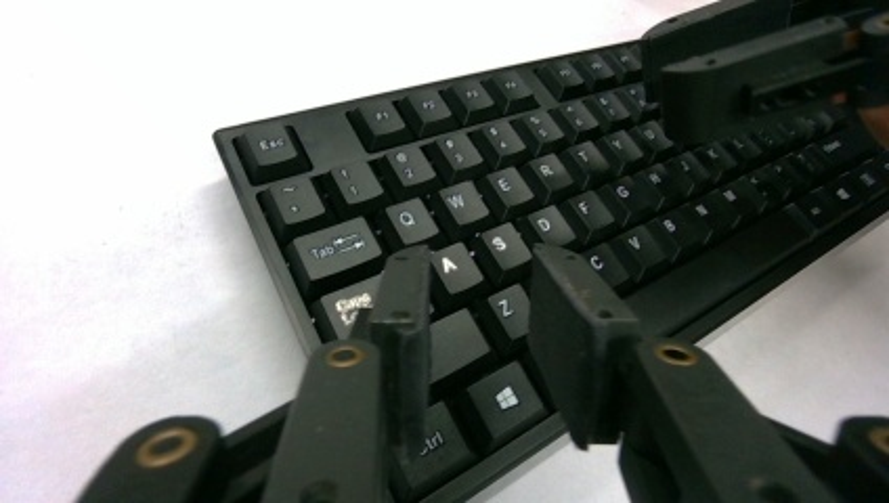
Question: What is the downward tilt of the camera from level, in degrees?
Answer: 57

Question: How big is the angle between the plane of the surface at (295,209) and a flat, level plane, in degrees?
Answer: 1

